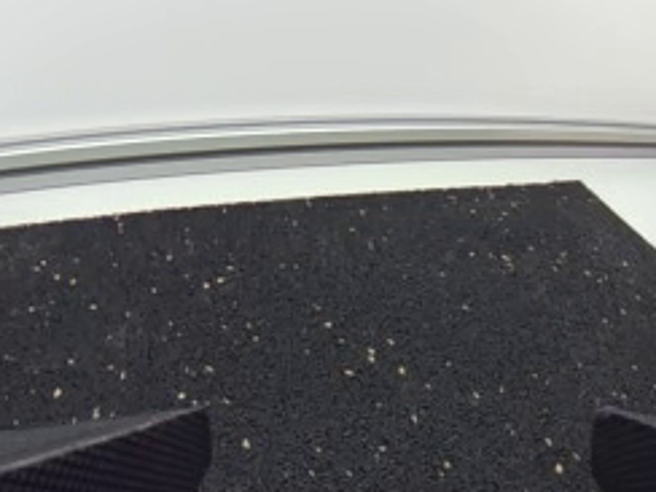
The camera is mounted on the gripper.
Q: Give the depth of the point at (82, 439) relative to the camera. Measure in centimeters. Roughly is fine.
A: From the viewpoint of this photo, the point at (82, 439) is 8cm away.
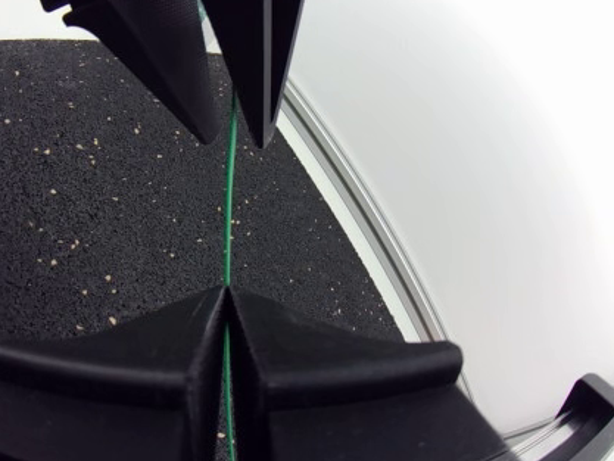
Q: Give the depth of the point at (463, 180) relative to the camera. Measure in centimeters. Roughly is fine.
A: From the viewpoint of this photo, the point at (463, 180) is 51cm away.
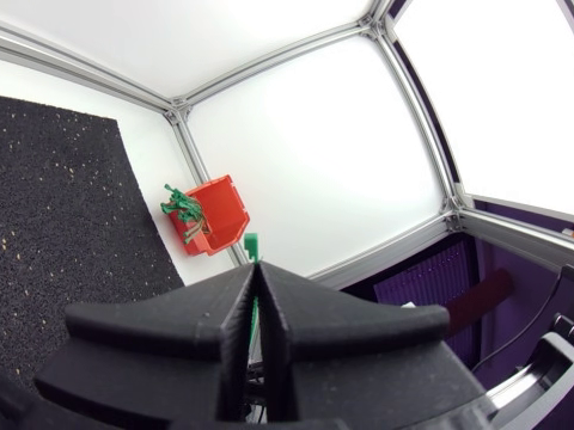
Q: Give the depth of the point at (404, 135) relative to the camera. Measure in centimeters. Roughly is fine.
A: From the viewpoint of this photo, the point at (404, 135) is 82cm away.
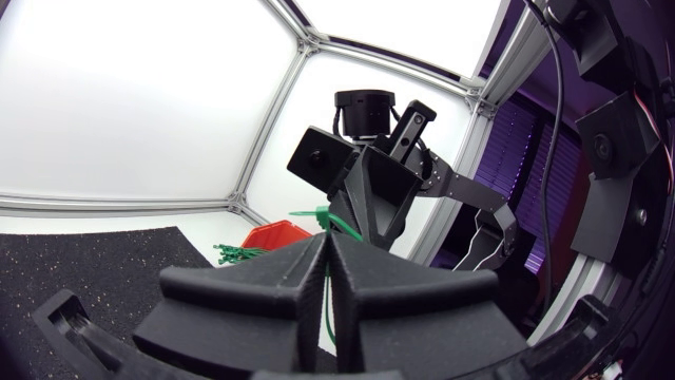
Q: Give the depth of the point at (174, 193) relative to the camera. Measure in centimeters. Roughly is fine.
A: From the viewpoint of this photo, the point at (174, 193) is 68cm away.
